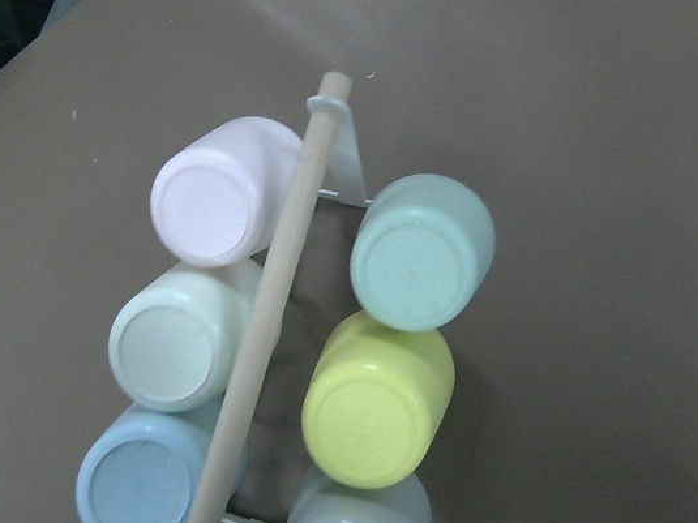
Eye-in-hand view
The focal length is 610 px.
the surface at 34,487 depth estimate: 16.7 in.
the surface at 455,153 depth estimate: 17.4 in.
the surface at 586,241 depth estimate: 16.6 in.
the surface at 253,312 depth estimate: 10.1 in.
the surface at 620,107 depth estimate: 17.2 in.
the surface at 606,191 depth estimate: 16.8 in.
